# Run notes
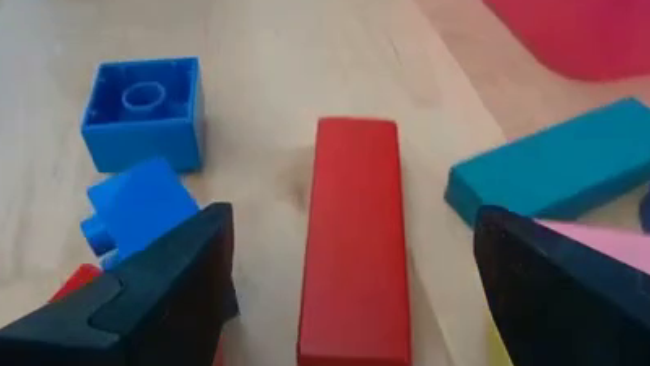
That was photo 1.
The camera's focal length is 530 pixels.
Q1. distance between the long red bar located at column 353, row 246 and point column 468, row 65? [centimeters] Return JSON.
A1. {"answer_cm": 10.7}

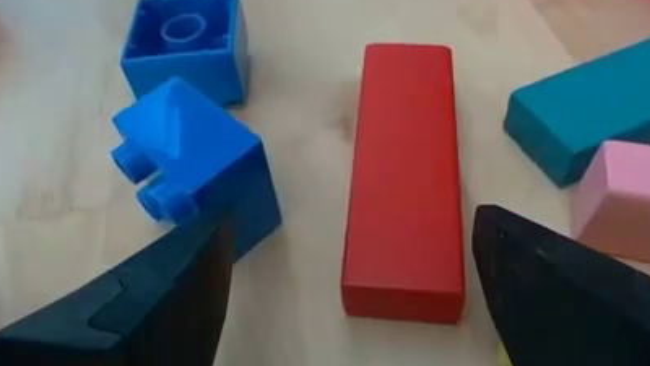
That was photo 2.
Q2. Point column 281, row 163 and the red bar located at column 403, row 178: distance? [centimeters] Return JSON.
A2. {"answer_cm": 3.8}

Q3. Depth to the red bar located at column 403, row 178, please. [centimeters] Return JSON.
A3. {"answer_cm": 12.1}

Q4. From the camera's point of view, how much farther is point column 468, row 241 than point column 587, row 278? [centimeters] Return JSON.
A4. {"answer_cm": 5.1}

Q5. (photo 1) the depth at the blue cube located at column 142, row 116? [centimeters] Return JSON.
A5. {"answer_cm": 15.3}

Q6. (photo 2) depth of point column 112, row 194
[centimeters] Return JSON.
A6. {"answer_cm": 14.2}

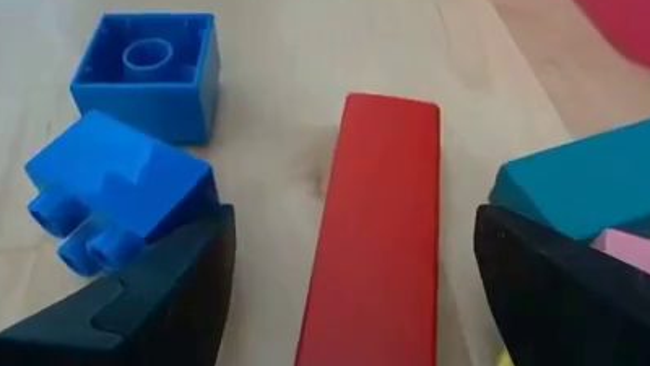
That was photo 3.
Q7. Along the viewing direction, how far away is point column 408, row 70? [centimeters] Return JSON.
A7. {"answer_cm": 16.4}

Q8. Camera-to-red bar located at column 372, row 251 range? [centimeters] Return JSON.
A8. {"answer_cm": 10.8}

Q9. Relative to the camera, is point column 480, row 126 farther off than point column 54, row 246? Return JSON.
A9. {"answer": true}

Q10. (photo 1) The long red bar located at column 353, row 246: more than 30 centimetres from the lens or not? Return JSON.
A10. {"answer": false}

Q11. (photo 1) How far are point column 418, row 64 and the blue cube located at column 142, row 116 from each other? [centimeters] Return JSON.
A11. {"answer_cm": 10.7}

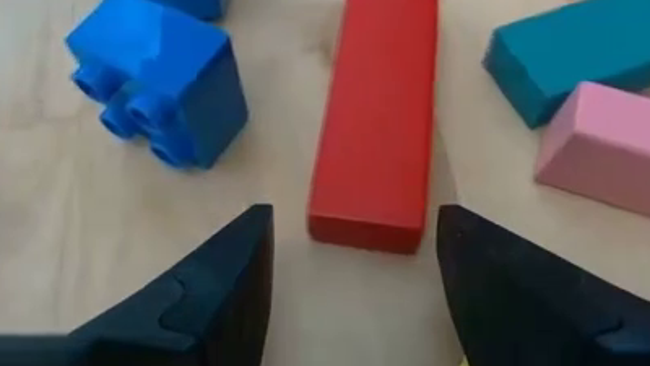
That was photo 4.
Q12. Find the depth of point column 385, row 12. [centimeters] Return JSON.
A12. {"answer_cm": 13.1}

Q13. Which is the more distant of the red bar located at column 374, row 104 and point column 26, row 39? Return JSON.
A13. {"answer": "point column 26, row 39"}

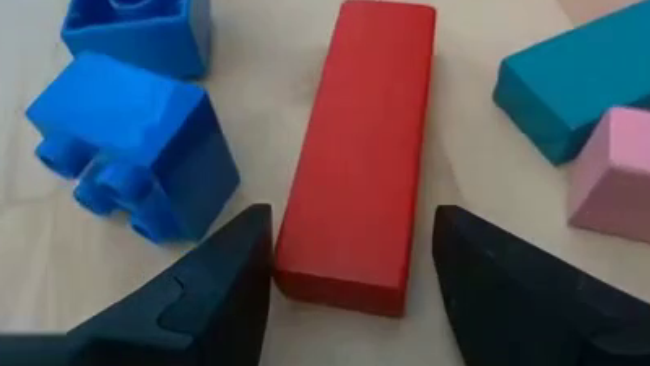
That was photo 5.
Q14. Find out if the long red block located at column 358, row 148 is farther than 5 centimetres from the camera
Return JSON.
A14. {"answer": true}

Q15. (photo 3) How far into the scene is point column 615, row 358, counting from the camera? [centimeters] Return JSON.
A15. {"answer_cm": 6.9}

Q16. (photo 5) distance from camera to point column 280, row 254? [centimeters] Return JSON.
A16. {"answer_cm": 9.6}

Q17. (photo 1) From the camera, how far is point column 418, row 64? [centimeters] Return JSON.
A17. {"answer_cm": 20.4}

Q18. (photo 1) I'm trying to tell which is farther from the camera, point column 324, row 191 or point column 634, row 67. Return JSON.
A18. {"answer": "point column 634, row 67"}

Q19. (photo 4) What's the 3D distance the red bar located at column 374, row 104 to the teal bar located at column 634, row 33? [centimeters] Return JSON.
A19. {"answer_cm": 6.8}

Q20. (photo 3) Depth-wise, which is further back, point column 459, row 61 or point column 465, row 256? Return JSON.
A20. {"answer": "point column 459, row 61"}

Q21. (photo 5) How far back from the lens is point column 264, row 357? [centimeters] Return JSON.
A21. {"answer_cm": 10.1}

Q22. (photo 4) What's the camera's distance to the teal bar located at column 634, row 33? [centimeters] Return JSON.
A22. {"answer_cm": 12.9}

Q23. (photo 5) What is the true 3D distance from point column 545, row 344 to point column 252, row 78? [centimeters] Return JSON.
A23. {"answer_cm": 9.8}

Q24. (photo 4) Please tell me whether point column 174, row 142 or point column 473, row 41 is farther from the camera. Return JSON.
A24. {"answer": "point column 473, row 41"}

